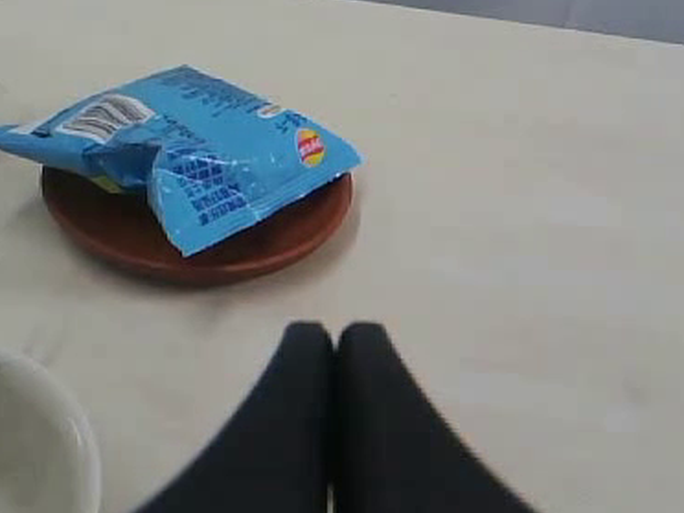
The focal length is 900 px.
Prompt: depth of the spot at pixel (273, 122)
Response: Depth: 0.43m.

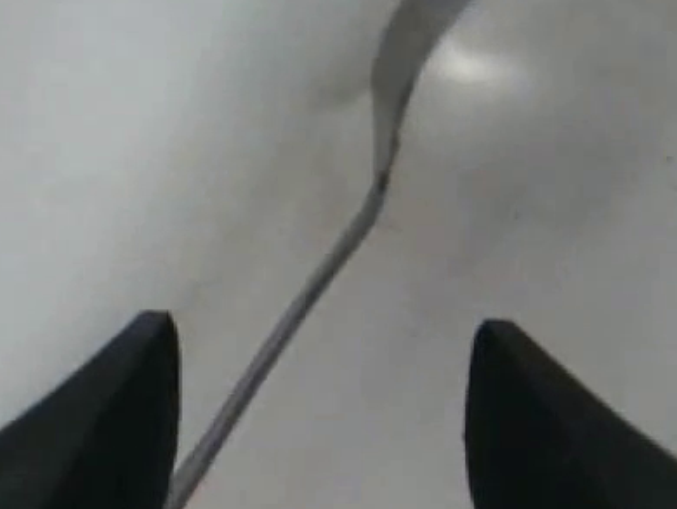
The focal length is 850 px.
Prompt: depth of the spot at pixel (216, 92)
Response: Depth: 0.16m.

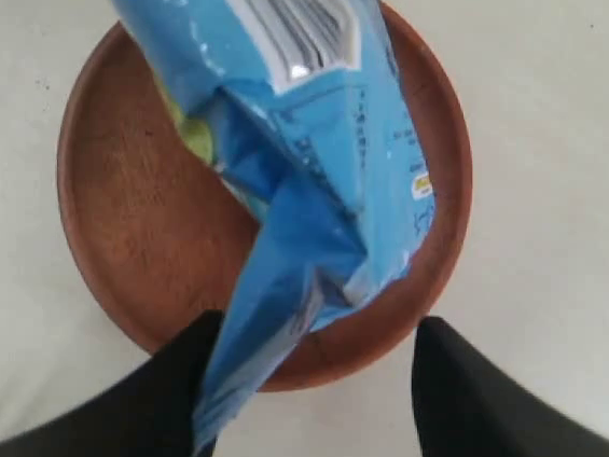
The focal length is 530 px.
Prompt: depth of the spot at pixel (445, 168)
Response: Depth: 0.21m.

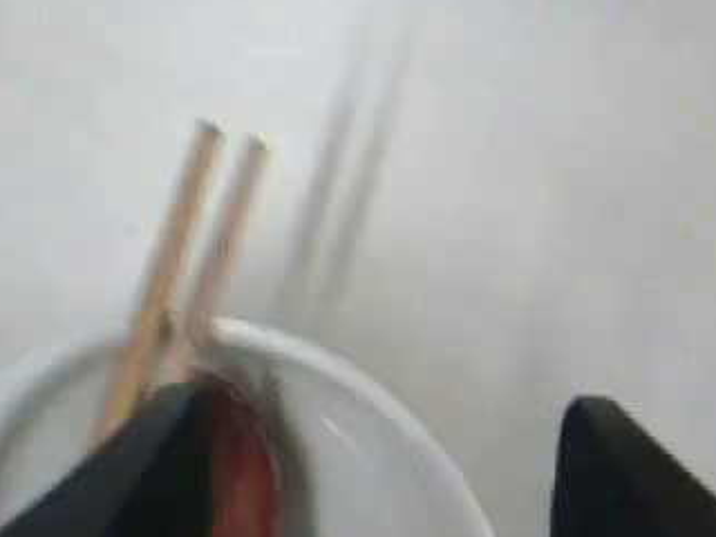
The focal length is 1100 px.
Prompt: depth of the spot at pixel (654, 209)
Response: Depth: 0.24m.

